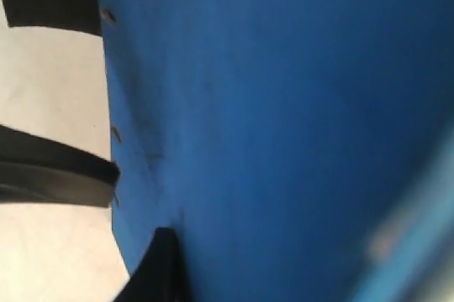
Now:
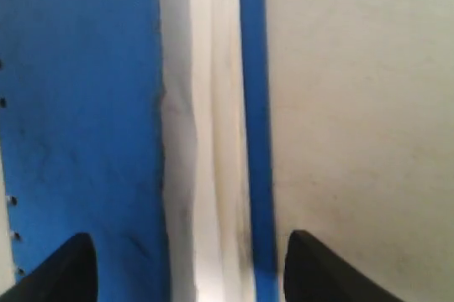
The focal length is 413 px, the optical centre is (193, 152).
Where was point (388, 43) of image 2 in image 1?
out of view
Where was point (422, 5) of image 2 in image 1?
out of view
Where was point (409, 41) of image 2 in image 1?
out of view
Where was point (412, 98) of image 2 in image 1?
out of view
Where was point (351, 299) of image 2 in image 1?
on the gripper
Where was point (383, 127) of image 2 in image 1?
out of view
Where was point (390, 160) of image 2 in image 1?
out of view
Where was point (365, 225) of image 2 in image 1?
out of view
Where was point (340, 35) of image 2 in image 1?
out of view
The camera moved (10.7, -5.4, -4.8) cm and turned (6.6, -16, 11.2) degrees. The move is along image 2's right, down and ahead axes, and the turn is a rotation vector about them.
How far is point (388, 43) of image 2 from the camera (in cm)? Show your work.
Same point in image 1: out of view, so can't triangulate
Depth ≈ 10.3 cm
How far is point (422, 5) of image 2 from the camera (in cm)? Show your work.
Same point in image 1: out of view, so can't triangulate
Depth ≈ 9.7 cm
